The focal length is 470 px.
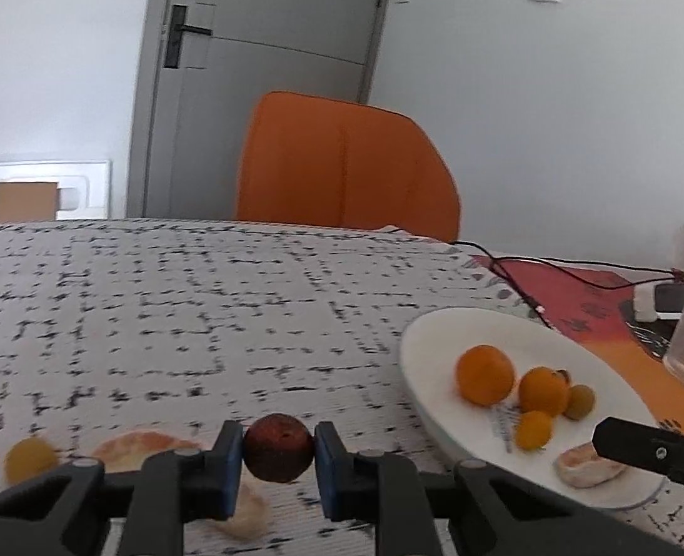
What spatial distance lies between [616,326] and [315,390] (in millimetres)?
484

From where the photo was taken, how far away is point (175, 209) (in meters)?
1.652

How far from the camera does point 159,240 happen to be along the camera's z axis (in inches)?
17.24

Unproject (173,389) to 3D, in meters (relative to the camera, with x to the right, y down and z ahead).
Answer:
(-0.096, 0.063, 0.248)

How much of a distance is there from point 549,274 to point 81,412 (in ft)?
2.170

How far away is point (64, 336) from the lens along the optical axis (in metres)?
0.261

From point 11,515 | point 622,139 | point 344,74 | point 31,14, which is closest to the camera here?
point 11,515

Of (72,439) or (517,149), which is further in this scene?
(517,149)

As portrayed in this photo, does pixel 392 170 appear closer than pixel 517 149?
Yes

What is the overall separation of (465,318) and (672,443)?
0.711ft

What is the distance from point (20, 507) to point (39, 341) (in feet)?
0.747

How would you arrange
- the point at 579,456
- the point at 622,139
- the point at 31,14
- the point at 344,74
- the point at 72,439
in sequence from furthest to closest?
the point at 344,74 → the point at 31,14 → the point at 622,139 → the point at 579,456 → the point at 72,439

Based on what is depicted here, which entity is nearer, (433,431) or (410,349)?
(433,431)

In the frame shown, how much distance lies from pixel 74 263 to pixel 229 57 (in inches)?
54.66

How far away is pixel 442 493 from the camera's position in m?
0.091

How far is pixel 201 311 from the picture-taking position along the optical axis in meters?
0.329

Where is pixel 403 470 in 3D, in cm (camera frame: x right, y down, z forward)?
(1.4, 4.1, 9.4)

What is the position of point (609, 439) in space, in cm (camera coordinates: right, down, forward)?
(11.3, 6.3, 16.2)

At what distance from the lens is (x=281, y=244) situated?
1.617 feet

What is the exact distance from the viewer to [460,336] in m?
0.340

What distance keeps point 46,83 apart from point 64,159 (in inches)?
11.40

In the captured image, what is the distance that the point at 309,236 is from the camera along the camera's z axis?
53.6 centimetres

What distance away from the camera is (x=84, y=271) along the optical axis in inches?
13.66
